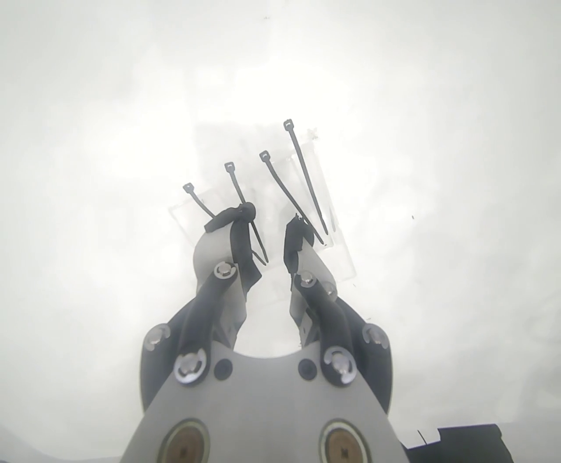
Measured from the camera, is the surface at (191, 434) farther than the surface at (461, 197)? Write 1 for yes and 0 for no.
0
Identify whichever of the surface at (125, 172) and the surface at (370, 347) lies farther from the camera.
surface at (125, 172)
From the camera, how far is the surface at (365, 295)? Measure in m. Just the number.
0.197
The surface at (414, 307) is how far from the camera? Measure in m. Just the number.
0.200
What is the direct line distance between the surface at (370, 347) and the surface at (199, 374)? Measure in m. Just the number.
0.058
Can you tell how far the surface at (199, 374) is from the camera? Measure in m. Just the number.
0.057
